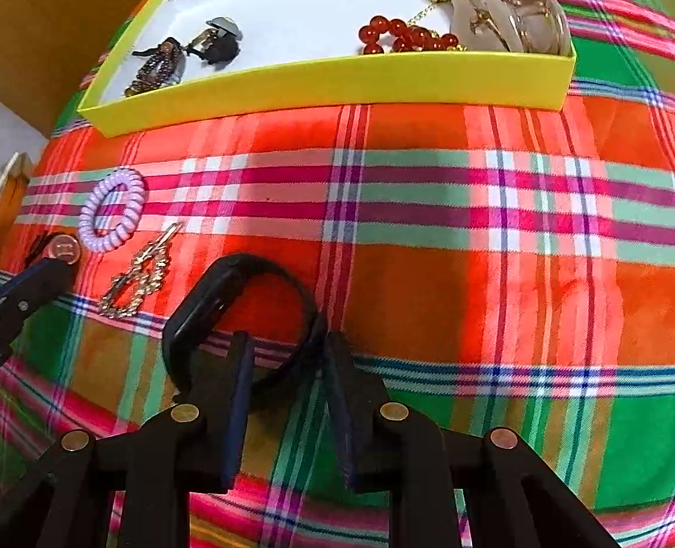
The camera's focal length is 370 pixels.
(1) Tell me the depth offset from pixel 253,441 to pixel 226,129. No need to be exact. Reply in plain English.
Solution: Along the optical axis, pixel 226,129 is offset behind pixel 253,441 by 5cm.
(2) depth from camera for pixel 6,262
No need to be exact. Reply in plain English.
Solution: Pixel 6,262 appears at a camera distance of 20cm.
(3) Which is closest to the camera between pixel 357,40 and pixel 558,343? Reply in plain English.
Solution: From the camera's viewpoint, the closer of pixel 357,40 and pixel 558,343 is pixel 558,343.
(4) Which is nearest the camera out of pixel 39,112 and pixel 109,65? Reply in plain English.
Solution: Between pixel 39,112 and pixel 109,65, the one closer to the camera is pixel 109,65.
